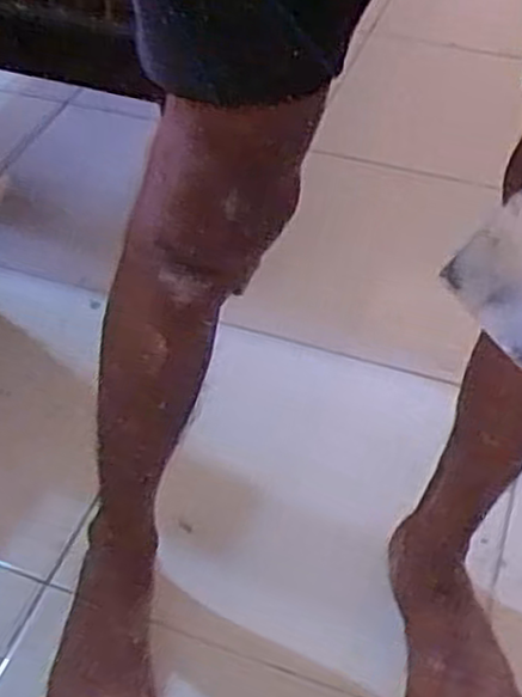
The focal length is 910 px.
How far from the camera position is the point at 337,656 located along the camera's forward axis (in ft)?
2.856

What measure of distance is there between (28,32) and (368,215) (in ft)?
1.546

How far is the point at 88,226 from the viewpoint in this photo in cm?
153.8

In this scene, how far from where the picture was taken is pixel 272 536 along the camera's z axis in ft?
2.937

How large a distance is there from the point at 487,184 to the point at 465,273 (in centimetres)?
81.3

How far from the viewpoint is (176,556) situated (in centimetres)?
82.2

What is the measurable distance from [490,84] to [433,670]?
81.2cm

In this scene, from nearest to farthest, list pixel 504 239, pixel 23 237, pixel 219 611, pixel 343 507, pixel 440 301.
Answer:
pixel 504 239, pixel 219 611, pixel 343 507, pixel 440 301, pixel 23 237

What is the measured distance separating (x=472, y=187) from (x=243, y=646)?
0.720m

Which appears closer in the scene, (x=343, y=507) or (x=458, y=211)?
(x=343, y=507)

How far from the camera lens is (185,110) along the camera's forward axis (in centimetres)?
52.6

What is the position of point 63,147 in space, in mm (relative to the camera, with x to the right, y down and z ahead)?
(-318, -322, 1454)

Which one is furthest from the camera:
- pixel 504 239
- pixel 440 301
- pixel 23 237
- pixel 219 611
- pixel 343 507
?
pixel 23 237

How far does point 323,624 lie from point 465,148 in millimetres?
704

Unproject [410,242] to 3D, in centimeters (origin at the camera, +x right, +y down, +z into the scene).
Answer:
(19.8, -14.1, 122.6)

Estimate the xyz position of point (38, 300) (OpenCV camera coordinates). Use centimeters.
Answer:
(-33.8, -7.2, 136.5)

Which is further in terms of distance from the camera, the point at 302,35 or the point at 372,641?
the point at 372,641

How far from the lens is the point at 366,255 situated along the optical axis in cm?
118.8

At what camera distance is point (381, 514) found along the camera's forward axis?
3.136 feet

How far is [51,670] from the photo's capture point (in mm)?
804

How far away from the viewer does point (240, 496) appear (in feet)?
2.911

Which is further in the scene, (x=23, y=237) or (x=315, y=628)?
(x=23, y=237)

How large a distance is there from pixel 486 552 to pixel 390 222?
478mm
